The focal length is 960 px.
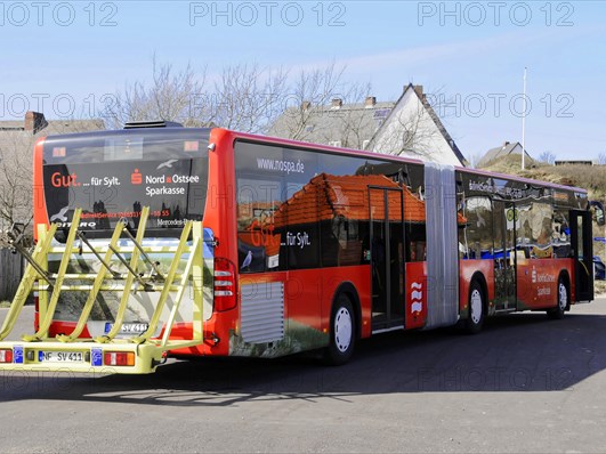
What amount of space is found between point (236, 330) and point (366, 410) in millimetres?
1893

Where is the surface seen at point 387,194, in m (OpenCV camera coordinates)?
(1.34, -0.52, 15.17)

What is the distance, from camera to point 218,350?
35.7 ft

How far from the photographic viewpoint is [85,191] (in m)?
11.8

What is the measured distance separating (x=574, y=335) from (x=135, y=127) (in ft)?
35.1

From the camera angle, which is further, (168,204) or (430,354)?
(430,354)

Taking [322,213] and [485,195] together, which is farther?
[485,195]

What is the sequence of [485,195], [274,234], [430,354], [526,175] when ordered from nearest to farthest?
1. [274,234]
2. [430,354]
3. [485,195]
4. [526,175]

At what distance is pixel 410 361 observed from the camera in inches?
572

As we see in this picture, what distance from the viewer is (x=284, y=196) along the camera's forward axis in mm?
12250

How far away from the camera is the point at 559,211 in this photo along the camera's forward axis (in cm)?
2307

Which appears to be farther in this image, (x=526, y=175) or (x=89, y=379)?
(x=526, y=175)

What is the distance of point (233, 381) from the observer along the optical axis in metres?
12.4

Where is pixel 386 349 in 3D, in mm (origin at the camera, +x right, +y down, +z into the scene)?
(1411, 2077, 16190)

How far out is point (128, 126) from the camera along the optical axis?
11.9 metres

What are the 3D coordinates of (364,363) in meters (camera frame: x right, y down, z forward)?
(0.91, 2.02, 14.18)

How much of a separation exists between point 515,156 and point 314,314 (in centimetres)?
6921

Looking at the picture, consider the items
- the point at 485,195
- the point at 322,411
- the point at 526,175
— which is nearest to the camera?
the point at 322,411

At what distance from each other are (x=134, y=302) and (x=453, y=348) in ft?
22.5

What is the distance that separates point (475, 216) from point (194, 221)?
8.95 m

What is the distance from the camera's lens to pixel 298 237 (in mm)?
12523

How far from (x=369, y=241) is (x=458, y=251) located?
3809 mm

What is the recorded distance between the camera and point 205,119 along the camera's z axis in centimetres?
3546
